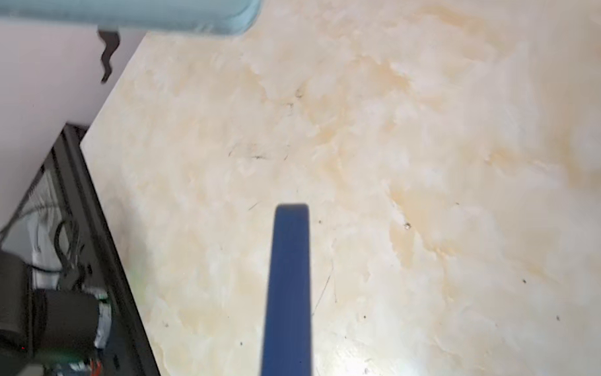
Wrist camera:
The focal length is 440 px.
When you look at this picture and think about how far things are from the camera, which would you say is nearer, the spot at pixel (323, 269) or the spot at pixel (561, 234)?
spot at pixel (561, 234)
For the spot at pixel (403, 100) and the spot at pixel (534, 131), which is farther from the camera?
spot at pixel (403, 100)
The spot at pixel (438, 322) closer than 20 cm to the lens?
Nope.
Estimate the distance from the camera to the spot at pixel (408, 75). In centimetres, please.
29.7
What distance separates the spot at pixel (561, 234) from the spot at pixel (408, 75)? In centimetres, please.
13.3
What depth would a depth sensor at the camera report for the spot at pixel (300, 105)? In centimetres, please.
35.5
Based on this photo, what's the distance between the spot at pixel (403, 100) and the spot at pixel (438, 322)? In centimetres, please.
13.3
